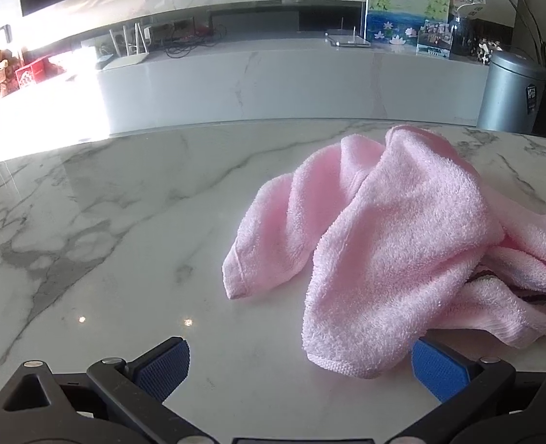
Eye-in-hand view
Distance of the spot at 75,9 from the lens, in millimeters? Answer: 1338 mm
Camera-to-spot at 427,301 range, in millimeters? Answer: 190 mm
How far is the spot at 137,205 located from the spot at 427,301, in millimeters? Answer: 285 mm
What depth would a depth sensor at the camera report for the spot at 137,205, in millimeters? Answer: 351 mm
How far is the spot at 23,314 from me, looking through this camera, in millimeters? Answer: 247 mm
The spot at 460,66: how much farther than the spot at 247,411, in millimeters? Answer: 1067 mm
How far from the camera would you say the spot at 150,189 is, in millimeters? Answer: 372 mm
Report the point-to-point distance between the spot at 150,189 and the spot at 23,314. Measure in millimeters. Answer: 185 mm
